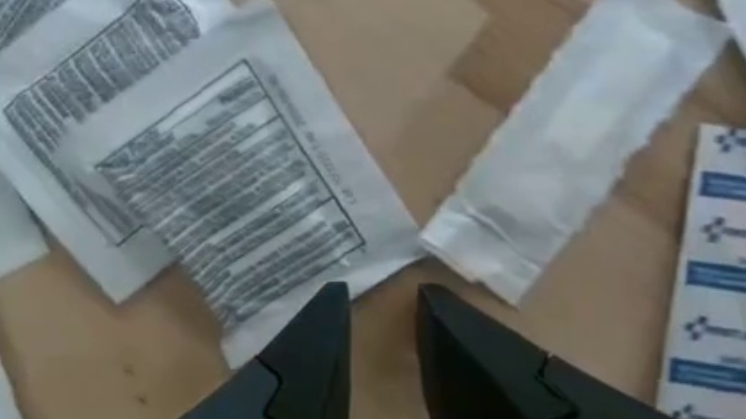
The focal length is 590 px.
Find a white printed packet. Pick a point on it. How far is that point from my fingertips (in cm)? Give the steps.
Where the fingertips would meet: at (398, 317), depth: about 10.9 cm
White printed packet: at (627, 65), depth: about 10.1 cm
Ahead = object depth - fingertip depth = 10.1 - 10.9 = -0.8 cm
Right of the fingertips: about 3.9 cm
Down from the fingertips: about -4.5 cm
Straight-line distance = sqrt(ahead^2 + right^2 + down^2) = sqrt((-0.8)^2 + 3.9^2 + (-4.5)^2) = 6.0 cm
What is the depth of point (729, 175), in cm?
10.0
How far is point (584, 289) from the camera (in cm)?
10.5
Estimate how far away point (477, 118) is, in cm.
10.6
